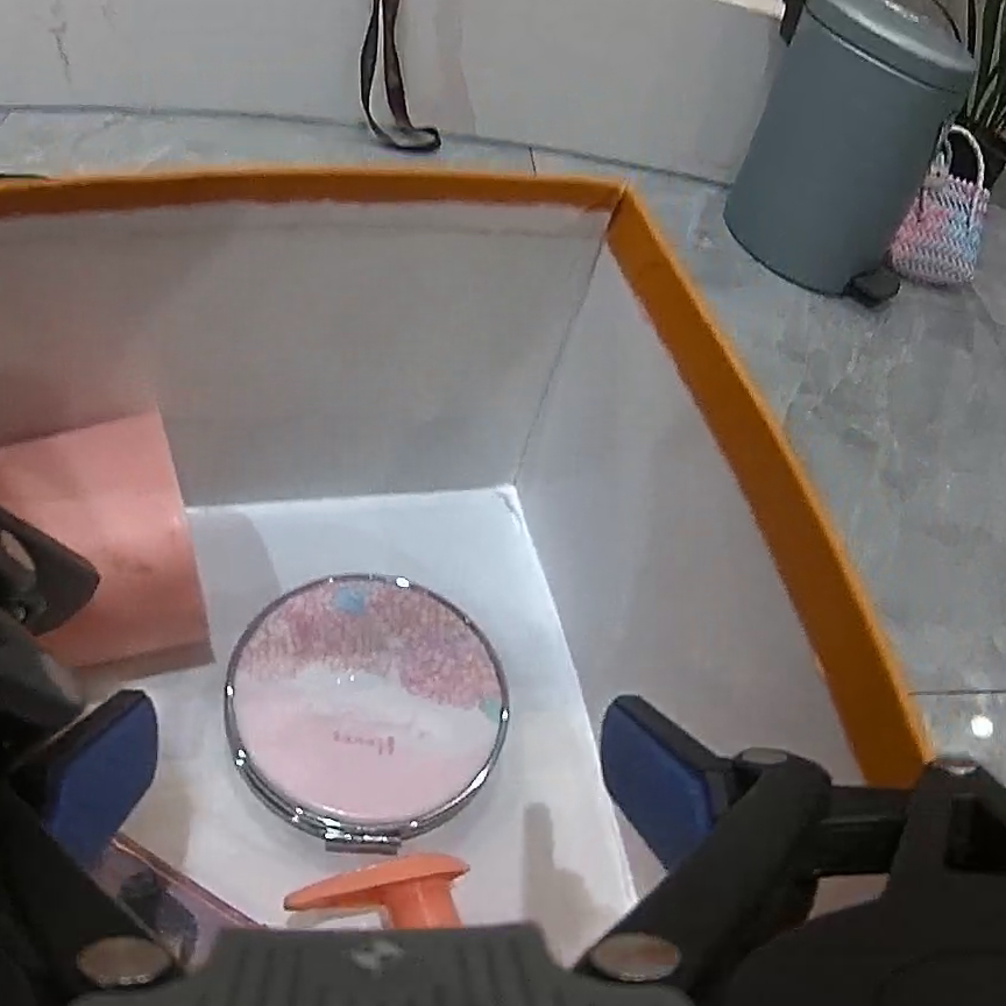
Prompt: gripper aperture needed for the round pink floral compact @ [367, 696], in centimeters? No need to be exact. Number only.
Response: 7

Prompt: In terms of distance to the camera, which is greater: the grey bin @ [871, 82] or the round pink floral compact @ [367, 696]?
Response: grey bin

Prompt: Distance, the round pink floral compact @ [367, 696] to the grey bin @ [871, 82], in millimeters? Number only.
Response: 1022

